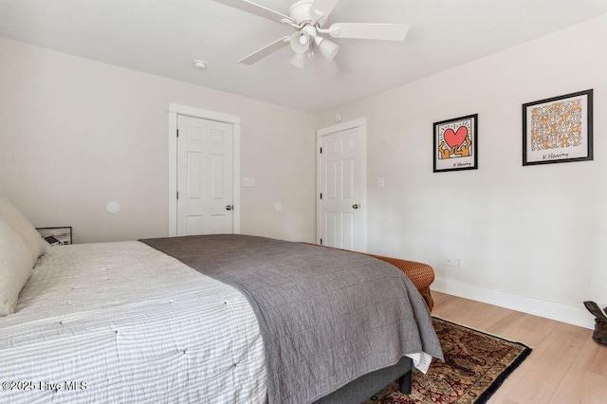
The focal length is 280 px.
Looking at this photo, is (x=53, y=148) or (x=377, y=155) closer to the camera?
(x=53, y=148)

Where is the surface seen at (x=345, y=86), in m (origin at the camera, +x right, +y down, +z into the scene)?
(0.51, -1.39, 3.36)

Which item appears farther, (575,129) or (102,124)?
(102,124)

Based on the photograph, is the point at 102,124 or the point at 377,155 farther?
the point at 377,155

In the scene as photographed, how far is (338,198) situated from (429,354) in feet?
9.61

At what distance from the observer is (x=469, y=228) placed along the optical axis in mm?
2791

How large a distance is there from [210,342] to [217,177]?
297 centimetres

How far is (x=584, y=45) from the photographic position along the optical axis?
2.16 m

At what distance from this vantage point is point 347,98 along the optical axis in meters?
3.76

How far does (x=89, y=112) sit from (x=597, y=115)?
4.36m

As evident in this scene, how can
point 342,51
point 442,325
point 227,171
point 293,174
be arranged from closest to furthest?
1. point 442,325
2. point 342,51
3. point 227,171
4. point 293,174

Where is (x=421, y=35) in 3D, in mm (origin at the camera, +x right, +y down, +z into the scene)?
(974, -1374, 2297)

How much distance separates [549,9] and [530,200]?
1452mm

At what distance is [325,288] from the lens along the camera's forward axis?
1.03 metres

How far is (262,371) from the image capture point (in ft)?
2.63

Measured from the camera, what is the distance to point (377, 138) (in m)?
3.60

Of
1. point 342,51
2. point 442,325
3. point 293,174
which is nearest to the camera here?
point 442,325

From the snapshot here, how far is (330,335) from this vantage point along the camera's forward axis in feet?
3.16

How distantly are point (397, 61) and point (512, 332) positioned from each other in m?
2.52

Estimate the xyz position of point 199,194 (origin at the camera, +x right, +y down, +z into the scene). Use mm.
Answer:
(-1255, -86, 3363)

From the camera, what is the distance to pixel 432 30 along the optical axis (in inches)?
88.3

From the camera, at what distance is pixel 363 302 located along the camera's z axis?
1095 millimetres

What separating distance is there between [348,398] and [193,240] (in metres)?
1.58
